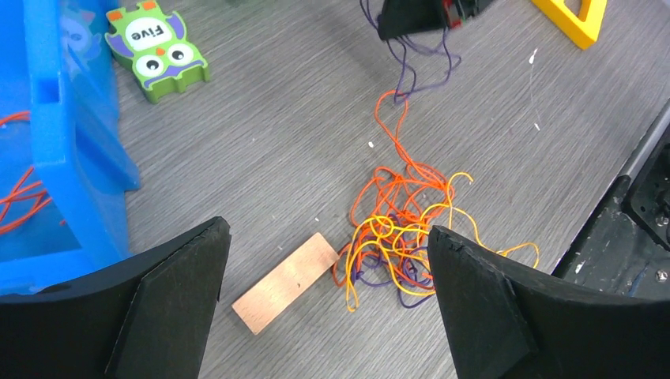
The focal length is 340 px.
Question: The direction from the blue bin at pixel x=80, y=253 to the yellow triangle at pixel x=580, y=28 in the image: down or up?
Answer: up

Question: In terms of horizontal position, does the blue bin at pixel x=80, y=253 sit left of the gripper? Write 1 for yes and 0 for no.
Answer: 1

Question: In terms of horizontal position, is the gripper to the right of the yellow triangle at pixel x=580, y=28? Write 1 for yes and 0 for no.
Answer: 0

Question: Which is it for the blue bin at pixel x=80, y=253 to reach the yellow triangle at pixel x=580, y=28: farther from the camera, or closer to it?
Answer: farther

